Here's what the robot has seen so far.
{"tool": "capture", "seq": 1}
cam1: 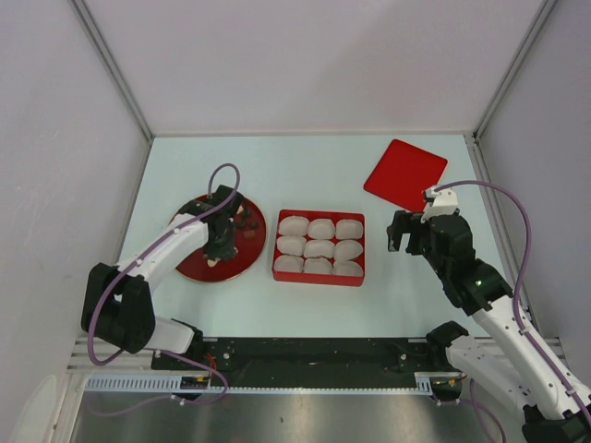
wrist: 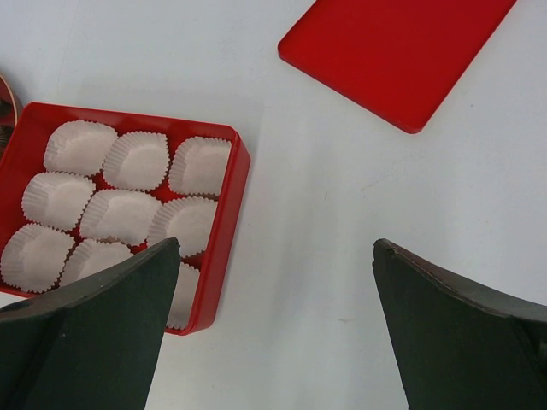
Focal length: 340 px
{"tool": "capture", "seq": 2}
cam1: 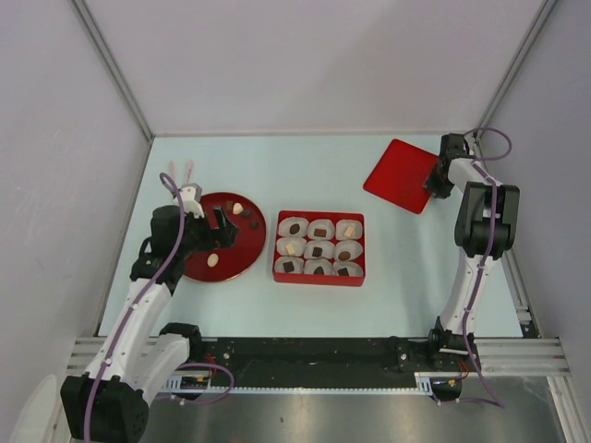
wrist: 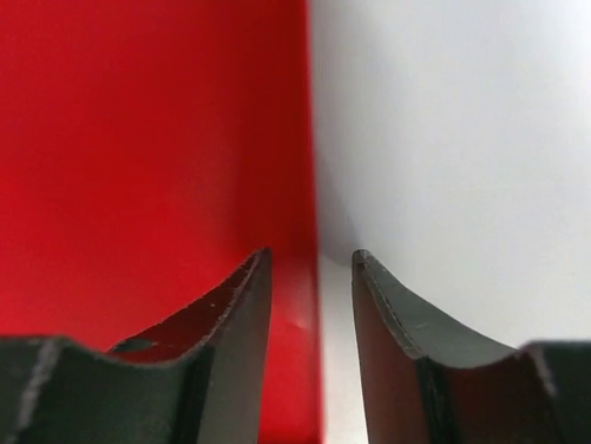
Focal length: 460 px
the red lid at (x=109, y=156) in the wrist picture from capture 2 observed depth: 15 cm
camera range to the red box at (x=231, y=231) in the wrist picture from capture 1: 35 cm
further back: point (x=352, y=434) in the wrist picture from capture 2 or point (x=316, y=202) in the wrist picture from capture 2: point (x=352, y=434) in the wrist picture from capture 2
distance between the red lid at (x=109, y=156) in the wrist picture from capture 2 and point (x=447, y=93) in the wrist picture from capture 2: 11 cm
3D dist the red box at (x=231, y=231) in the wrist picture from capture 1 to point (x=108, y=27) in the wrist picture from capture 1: 35 cm
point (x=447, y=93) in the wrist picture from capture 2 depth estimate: 13 cm
